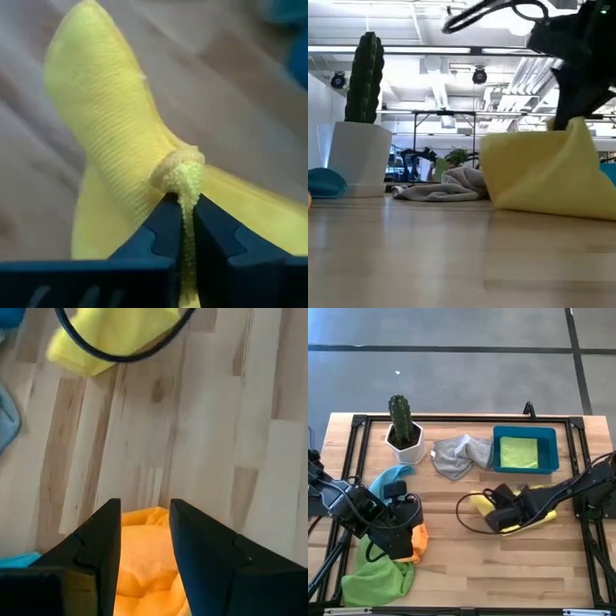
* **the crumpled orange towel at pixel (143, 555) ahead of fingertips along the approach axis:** 6.6 inches
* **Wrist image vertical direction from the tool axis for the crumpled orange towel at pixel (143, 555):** down
